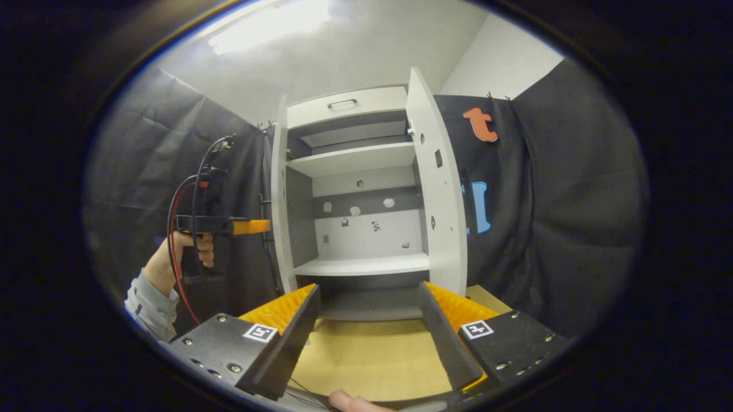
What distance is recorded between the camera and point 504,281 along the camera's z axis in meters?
0.788

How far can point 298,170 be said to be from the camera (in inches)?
27.46

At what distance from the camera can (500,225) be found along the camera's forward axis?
806 mm

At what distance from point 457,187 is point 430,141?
15.2 centimetres

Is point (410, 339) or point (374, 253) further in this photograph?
point (374, 253)

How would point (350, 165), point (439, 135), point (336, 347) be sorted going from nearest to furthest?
point (439, 135) < point (336, 347) < point (350, 165)

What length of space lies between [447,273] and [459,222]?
147 mm

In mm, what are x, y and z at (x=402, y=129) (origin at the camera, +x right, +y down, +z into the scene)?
(151, -396, 709)

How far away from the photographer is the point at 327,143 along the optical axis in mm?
793

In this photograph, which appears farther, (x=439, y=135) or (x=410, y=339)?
(x=410, y=339)

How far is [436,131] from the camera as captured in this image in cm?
31.1

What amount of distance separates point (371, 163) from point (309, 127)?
0.299m

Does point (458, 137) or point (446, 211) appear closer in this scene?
point (446, 211)

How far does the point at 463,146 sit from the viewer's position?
850 mm

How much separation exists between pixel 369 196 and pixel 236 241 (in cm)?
76.2

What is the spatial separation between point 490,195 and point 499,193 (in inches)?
2.48

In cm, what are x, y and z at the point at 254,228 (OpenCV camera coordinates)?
(-20.0, 3.5, 28.2)

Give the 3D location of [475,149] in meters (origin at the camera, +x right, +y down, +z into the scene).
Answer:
(0.589, -0.383, 0.837)

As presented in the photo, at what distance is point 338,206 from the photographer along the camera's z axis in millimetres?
865

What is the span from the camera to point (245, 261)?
82.8 centimetres

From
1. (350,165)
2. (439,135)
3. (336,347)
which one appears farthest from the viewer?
(350,165)

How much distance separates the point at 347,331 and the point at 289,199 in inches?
24.57

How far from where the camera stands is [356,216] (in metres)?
0.855
